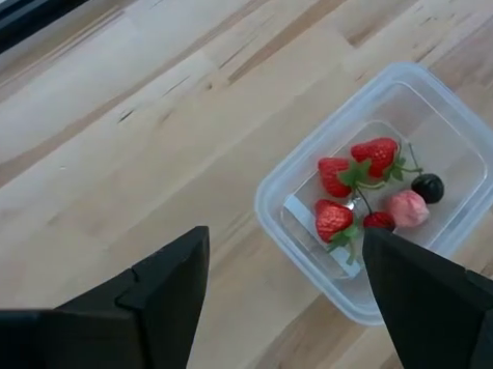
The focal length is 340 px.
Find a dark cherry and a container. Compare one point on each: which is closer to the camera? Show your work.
Dark cherry: pixel (428, 186), depth ≈ 26.9 cm
Container: pixel (404, 108), depth ≈ 30.2 cm
Compare the depths: 26.9 < 30.2
Closer: dark cherry
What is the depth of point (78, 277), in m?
0.249
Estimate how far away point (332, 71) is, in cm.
30.6
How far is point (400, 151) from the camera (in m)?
0.295
